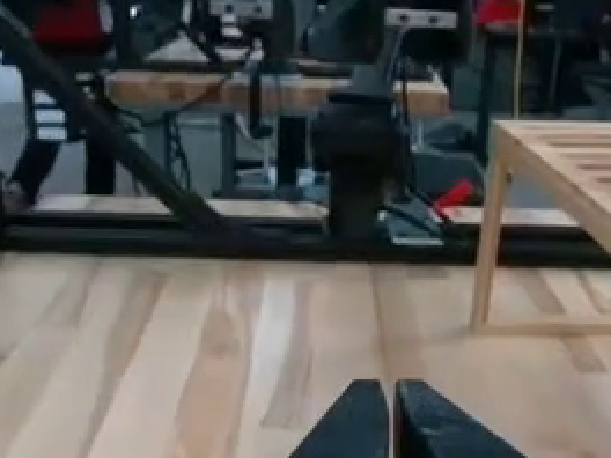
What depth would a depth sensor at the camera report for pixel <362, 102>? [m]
0.695 metres.
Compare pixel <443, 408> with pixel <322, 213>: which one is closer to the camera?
Pixel <443, 408>.
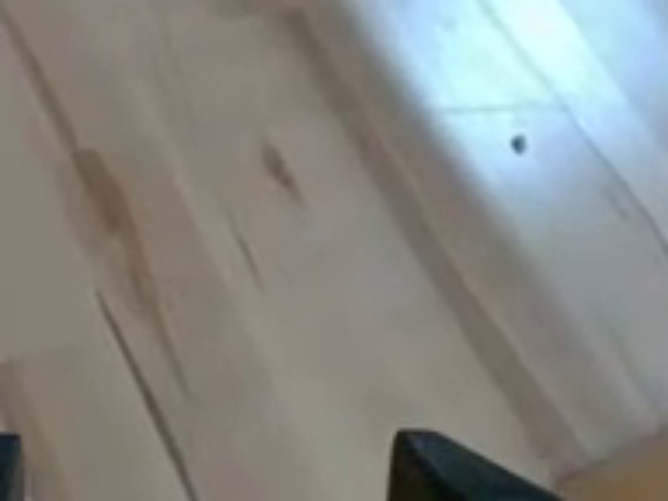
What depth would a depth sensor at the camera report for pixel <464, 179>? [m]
0.435 metres.
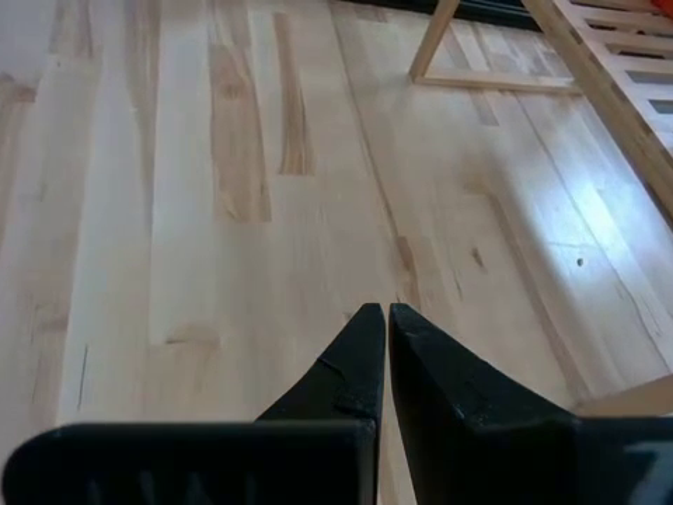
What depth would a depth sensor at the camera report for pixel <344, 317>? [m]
0.329 metres.
